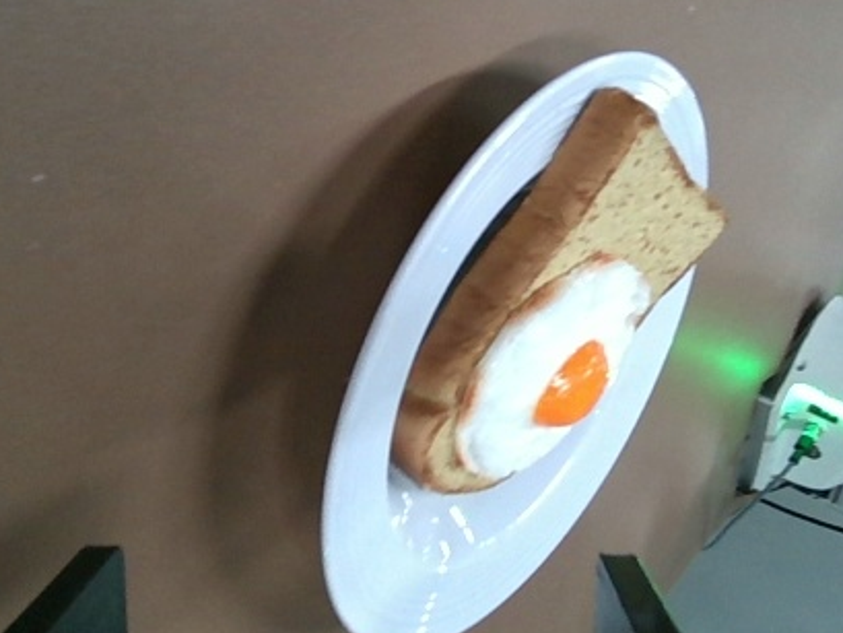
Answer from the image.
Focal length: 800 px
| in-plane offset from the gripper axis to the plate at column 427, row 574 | right 1.5 cm, then down 4.5 cm |
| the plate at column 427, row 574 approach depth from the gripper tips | 11.2 cm |
